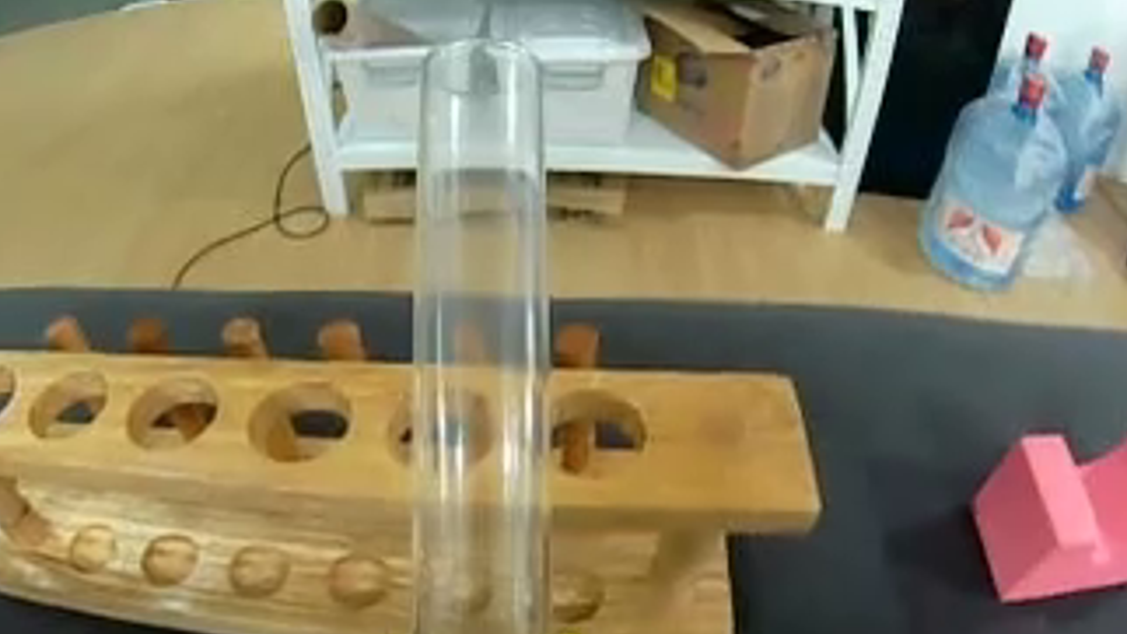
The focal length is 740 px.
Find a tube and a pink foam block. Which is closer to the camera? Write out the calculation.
Tube: pixel (477, 218), depth ≈ 10.7 cm
Pink foam block: pixel (1069, 527), depth ≈ 17.4 cm
Depths: 10.7 < 17.4
Closer: tube
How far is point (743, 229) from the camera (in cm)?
154.2
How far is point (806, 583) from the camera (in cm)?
21.1
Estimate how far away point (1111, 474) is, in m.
0.198
